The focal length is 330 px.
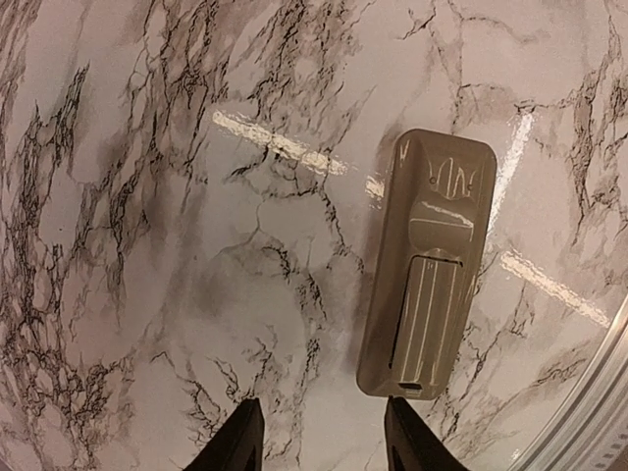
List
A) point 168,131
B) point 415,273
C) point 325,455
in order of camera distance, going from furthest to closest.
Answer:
point 325,455
point 168,131
point 415,273

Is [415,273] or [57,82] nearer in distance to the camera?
[415,273]

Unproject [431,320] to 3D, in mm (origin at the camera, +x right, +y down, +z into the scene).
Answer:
(50, 35, 141)

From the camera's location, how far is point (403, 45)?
0.470 feet

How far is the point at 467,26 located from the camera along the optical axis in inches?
5.42

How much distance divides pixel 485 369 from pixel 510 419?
0.167ft

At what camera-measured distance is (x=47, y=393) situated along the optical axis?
0.676 feet

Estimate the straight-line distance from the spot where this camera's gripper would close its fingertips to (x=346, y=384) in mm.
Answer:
86

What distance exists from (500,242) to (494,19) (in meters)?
0.12

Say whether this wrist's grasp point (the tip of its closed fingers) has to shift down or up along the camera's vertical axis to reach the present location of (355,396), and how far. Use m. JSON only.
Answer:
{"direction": "down", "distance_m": 0.035}

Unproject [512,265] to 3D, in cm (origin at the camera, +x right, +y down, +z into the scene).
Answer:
(10.2, 1.2, 15.6)

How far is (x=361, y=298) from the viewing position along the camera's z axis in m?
0.17

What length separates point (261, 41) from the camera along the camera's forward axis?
0.15 m

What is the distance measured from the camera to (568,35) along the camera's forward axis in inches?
5.14

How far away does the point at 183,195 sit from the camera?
0.17 m

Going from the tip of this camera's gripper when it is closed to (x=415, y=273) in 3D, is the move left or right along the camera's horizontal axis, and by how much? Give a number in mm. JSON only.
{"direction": "right", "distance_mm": 40}

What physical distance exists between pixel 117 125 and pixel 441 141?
0.578 feet

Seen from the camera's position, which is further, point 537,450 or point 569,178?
point 537,450

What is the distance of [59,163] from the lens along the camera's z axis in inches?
6.68

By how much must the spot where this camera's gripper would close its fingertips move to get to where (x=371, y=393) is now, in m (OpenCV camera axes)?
(0.025, 0.023, 0.061)

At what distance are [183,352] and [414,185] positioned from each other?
15.9 centimetres

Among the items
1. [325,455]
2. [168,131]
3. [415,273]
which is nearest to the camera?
[415,273]

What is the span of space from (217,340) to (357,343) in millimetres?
79

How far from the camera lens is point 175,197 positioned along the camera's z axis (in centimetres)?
16.6

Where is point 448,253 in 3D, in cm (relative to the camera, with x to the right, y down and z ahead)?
(5.6, 0.5, 13.6)

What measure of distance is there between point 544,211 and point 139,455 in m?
0.33
